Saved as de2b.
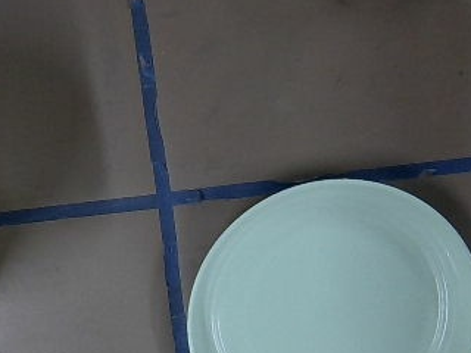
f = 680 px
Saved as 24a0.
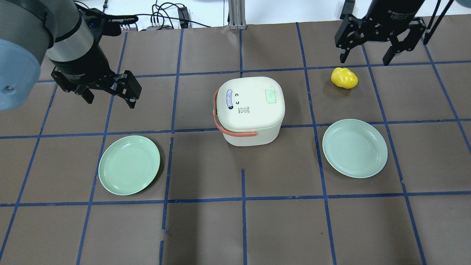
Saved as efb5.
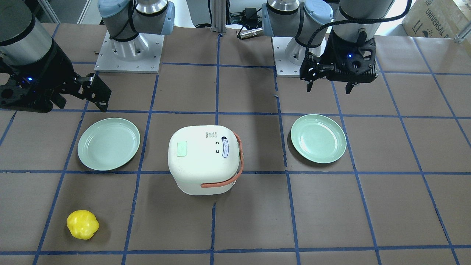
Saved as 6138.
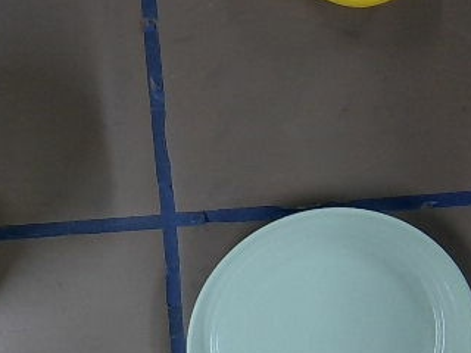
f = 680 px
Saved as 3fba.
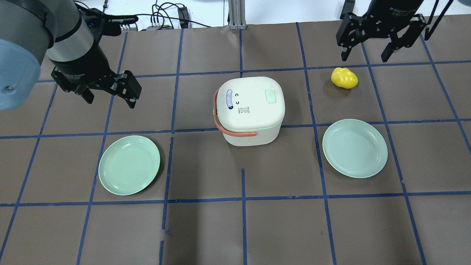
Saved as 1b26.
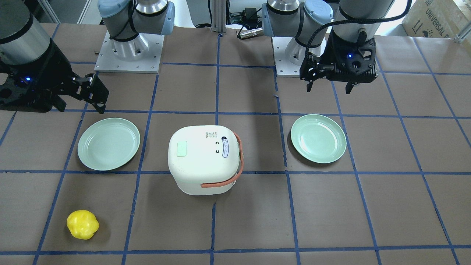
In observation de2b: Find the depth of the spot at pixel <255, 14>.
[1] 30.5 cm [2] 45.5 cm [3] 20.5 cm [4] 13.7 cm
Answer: 2
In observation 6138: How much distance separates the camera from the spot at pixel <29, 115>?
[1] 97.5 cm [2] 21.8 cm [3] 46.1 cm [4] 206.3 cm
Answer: 3
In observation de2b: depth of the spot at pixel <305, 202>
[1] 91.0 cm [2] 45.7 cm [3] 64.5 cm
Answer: 2
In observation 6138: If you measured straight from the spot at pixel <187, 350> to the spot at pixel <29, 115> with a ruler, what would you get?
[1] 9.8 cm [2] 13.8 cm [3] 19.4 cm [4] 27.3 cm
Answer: 3
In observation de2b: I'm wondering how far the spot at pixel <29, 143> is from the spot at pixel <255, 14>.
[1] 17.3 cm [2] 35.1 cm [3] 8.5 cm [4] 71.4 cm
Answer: 1
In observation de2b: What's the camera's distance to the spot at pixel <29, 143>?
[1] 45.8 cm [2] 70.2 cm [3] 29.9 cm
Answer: 1
